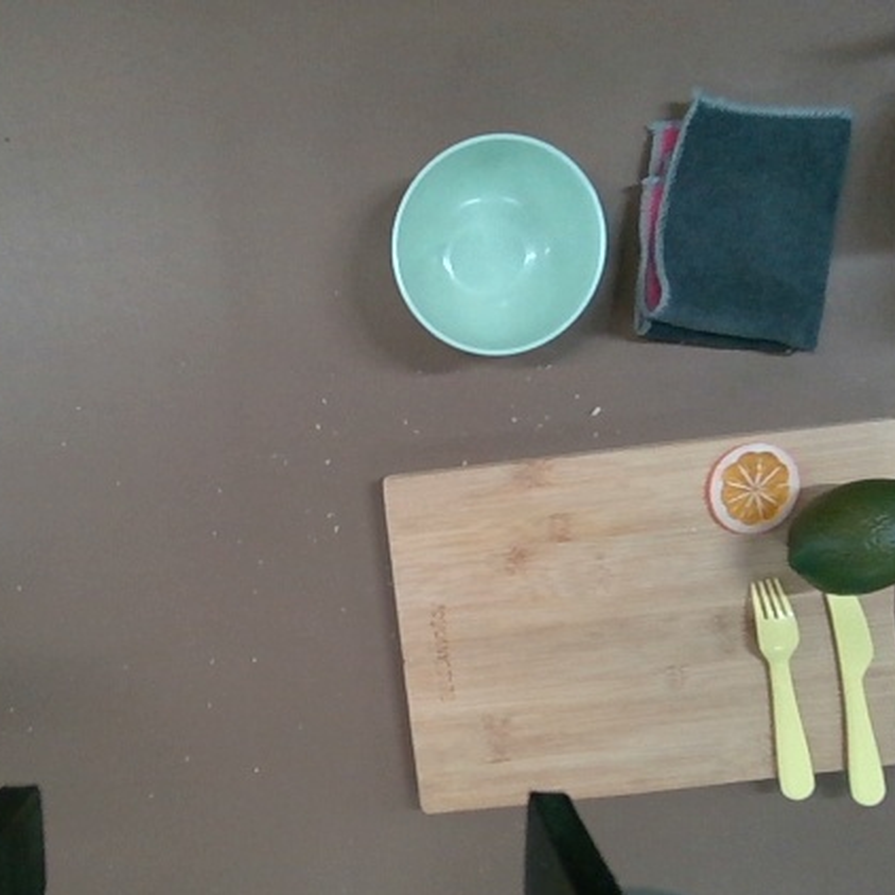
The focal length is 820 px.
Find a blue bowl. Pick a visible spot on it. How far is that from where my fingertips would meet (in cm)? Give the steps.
Where the fingertips would meet: at (293, 811), depth ≈ 16.4 cm
Blue bowl: at (499, 227), depth ≈ 49.4 cm
Ahead = object depth − fingertip depth = 49.4 − 16.4 = 33.0 cm
Right of the fingertips ≈ 10.3 cm
Down from the fingertips ≈ -23.2 cm
Total distance = √(ahead² + right² + down²) = √(33.0² + 10.3² + (-23.2)²) = 41.6 cm
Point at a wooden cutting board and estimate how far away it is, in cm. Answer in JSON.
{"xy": [584, 662], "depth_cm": 54.7}
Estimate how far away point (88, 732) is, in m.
0.583
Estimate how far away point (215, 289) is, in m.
0.523
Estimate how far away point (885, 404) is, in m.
0.522
